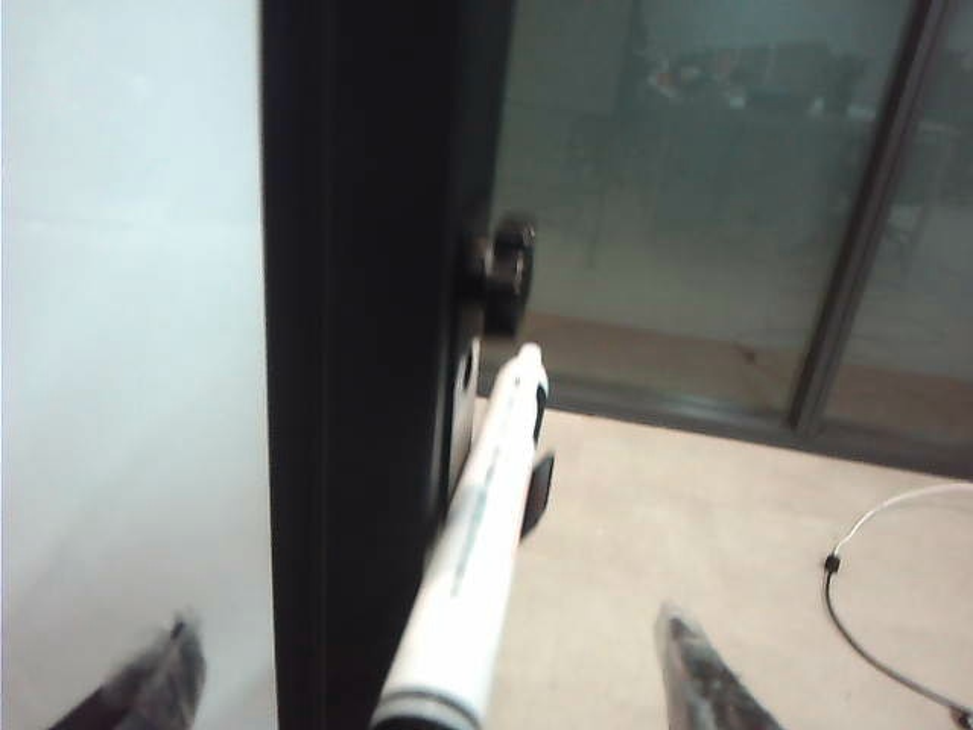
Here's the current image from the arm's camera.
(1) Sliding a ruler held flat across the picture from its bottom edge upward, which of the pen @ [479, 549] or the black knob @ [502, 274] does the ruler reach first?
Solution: The pen
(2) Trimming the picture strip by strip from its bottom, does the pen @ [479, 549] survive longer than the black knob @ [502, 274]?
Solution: No
